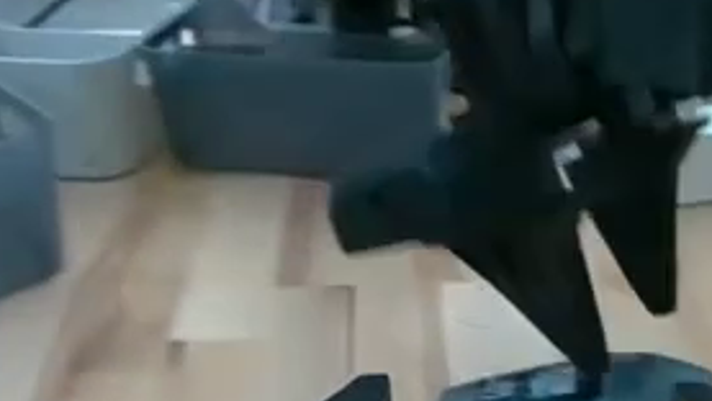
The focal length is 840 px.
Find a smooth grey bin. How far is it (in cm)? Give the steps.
Pixel: (291, 101)
Opposite edges: (155, 80), (443, 98)
Span in the image = sqrt((443 - 155)^2 + (98 - 80)^2) = 289 px
Physical span ≈ 17.7 cm
Distance from the camera = focal length * physical span / span in the image = 840 * 17.7 / 289 = 51.4 cm
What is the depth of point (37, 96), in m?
0.494
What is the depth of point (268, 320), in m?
0.411
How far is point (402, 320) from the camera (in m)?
0.414
